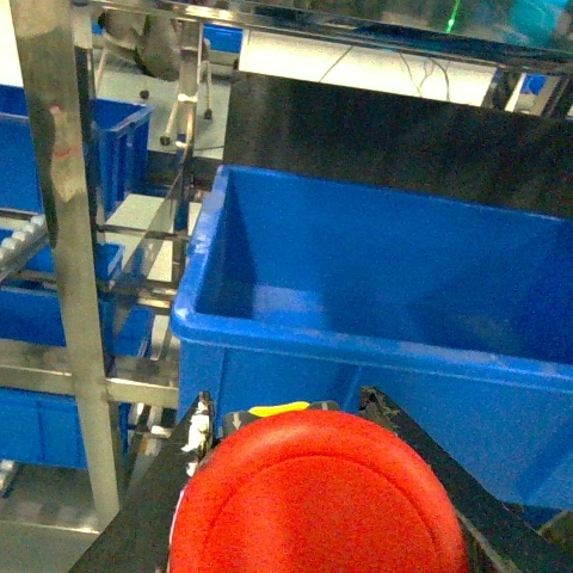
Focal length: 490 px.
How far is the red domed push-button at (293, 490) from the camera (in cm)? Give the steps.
Real span ≈ 3.4 cm
Edge pixels: (183, 490), (444, 490)
Span in pixels = 444 − 183 = 261 px
Distance from the camera = focal length × real span ÷ span in pixels = 490 × 3.4 ÷ 261 = 6.4 cm
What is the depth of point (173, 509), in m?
0.061
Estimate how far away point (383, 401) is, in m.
0.073
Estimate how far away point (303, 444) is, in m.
0.066
